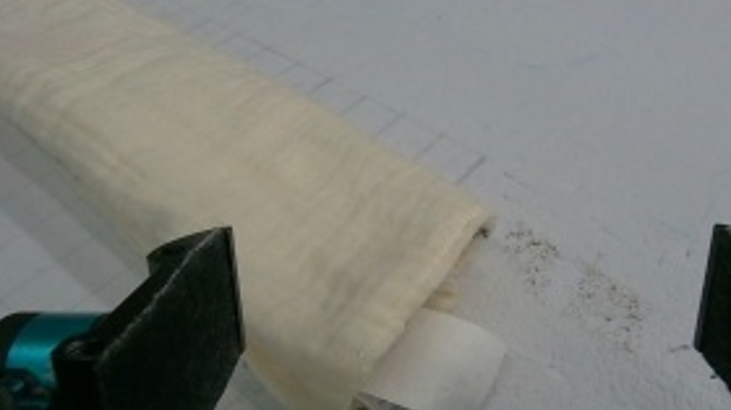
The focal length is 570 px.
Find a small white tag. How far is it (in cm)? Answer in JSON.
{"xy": [434, 374], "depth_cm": 15.1}
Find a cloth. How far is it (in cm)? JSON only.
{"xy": [191, 150], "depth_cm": 19.0}
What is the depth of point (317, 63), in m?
0.250
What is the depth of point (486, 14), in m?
0.280
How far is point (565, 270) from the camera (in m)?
0.178
